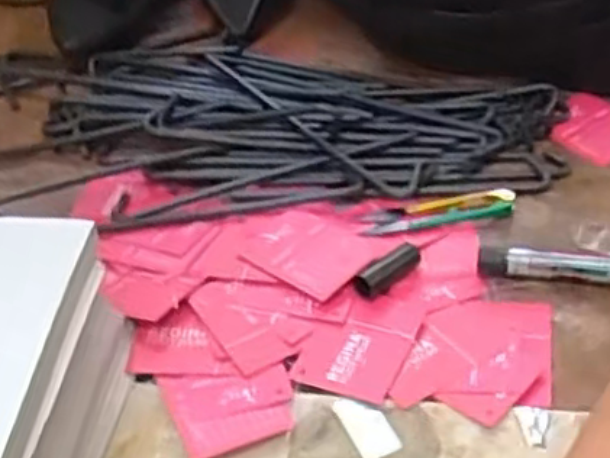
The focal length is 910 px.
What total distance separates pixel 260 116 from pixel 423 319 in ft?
0.661

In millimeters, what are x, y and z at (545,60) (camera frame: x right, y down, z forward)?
(184, -129, 687)

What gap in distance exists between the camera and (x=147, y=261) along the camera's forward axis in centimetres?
56.9

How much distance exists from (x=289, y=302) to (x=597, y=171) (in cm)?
23.3

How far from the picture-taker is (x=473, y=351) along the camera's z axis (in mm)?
492

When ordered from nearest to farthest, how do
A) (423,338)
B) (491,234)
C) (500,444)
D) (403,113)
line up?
(500,444)
(423,338)
(491,234)
(403,113)

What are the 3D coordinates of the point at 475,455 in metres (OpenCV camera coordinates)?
(0.085, 0.113, 0.444)

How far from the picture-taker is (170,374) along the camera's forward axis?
496mm

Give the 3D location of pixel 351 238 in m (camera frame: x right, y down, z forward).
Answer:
(0.029, 0.006, 0.561)

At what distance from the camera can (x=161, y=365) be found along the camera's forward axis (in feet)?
1.643

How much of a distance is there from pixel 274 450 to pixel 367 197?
19.1 centimetres

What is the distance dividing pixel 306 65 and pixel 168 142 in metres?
0.140

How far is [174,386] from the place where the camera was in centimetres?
48.8

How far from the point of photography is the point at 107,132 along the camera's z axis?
2.178ft

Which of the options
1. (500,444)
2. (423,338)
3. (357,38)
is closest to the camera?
(500,444)

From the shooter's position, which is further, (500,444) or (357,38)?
(357,38)

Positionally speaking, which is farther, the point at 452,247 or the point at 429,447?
the point at 452,247

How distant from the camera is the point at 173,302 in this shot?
1.718 ft

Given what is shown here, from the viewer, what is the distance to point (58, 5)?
2.370 ft

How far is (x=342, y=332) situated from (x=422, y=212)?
110mm

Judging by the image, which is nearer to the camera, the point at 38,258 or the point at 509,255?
the point at 38,258

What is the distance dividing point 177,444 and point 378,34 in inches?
14.23

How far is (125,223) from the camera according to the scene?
605 mm
